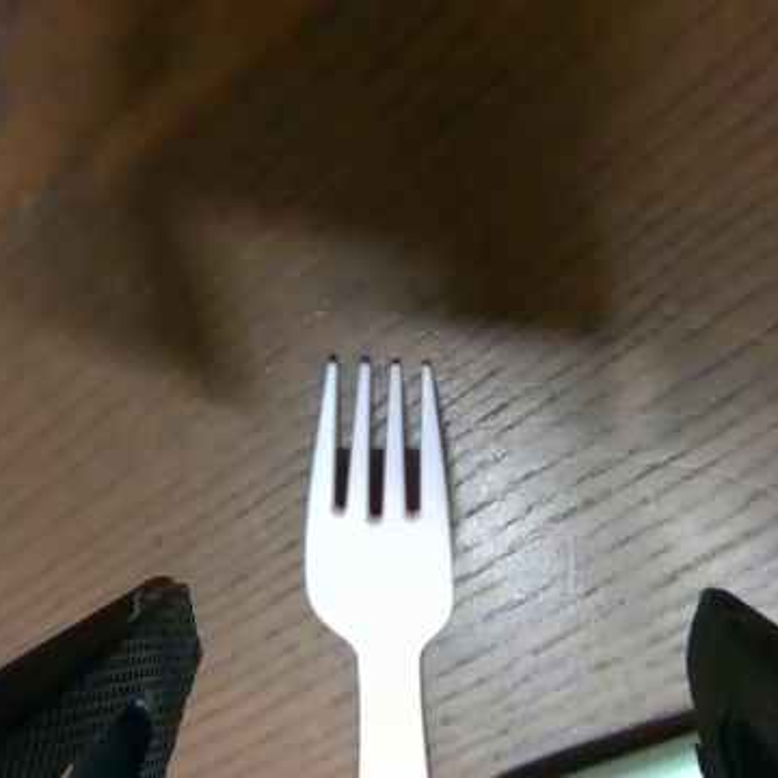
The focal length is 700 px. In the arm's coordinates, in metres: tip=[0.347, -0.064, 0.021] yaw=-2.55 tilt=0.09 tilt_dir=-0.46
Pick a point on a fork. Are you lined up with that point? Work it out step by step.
Fork: at (379, 558)
Spot straight below the gripper: (439, 544)
Error right in the image ≈ -0.010 m
Error up in the image ≈ -0.003 m
Image right, in the arm's axes = (cos(yaw), sin(yaw)) = (cos(-2.55), sin(-2.55)) = (-0.830, -0.558)
Image up, in the arm's axes = (-sin(yaw), cos(yaw)) = (0.558, -0.830)
Move = error right · image right + error up · image up = -0.010 · (-0.830, -0.558) + (-0.003) · (0.558, -0.830) = (0.007, 0.008) m
Goal = tip + move = (0.347, -0.064) + (0.007, 0.008) = (0.354, -0.056) m
Distance to move = √(0.007² + 0.008²) = 0.011 m
Lined up (within 0.02 m)? 0.011 < 0.02, so yes
